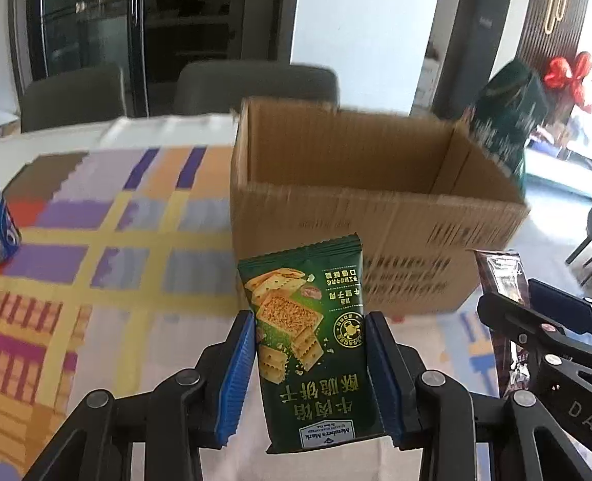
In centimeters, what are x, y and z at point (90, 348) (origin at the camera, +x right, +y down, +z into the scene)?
(-19.2, 9.9, 23.5)

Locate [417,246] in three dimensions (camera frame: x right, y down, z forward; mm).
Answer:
(88, 5, 218)

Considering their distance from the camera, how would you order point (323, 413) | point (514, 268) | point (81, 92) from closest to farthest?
point (323, 413), point (514, 268), point (81, 92)

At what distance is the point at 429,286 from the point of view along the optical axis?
0.260 metres

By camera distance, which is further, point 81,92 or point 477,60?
point 477,60

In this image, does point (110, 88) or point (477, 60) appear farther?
point (477, 60)

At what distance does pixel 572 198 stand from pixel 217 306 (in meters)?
3.352

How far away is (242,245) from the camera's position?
20.7cm

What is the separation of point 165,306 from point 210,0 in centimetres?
360.5

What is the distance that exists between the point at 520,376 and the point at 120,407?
175 mm

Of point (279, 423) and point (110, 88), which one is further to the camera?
point (110, 88)

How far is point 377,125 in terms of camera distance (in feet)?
0.977

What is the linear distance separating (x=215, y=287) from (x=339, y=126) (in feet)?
0.664

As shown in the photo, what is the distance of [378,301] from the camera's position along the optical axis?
272mm

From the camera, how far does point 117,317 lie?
26.4cm

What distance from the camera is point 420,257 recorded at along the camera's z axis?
228mm

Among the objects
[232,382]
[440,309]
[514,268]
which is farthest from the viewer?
[440,309]

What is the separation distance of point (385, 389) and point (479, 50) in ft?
11.604

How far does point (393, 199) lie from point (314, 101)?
1.782 ft

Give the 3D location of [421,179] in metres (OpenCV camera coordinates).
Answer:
(0.148, -0.073, 0.347)

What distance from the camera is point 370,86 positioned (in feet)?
4.225

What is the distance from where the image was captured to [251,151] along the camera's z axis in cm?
31.3

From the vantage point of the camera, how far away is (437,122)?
295 millimetres
